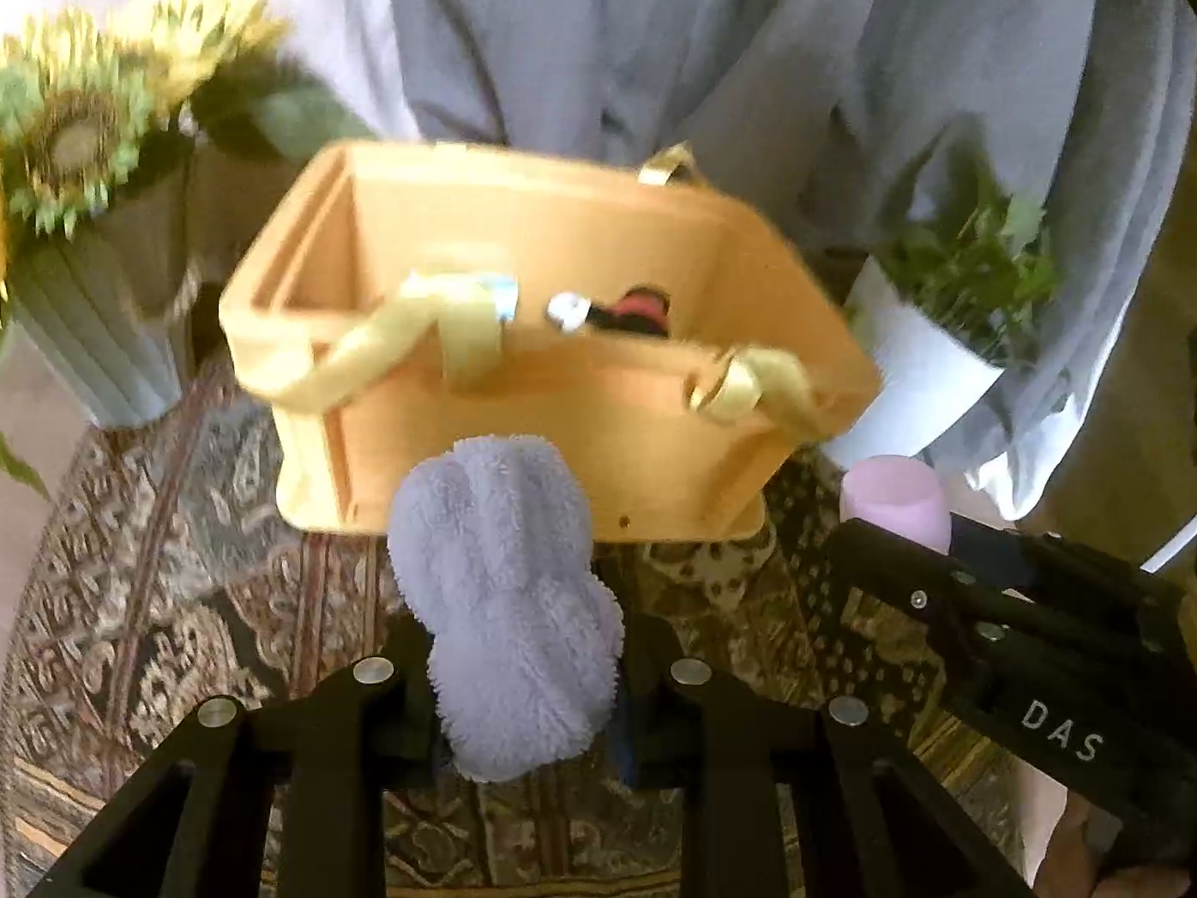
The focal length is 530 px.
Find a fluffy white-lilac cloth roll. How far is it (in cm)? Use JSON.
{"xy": [503, 629], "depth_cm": 7.8}
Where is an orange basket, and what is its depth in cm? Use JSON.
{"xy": [538, 364], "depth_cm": 18.5}
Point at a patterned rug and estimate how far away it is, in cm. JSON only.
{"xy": [177, 612], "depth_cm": 22.3}
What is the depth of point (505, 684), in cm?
7.4
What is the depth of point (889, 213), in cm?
36.0
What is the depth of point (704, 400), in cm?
20.0
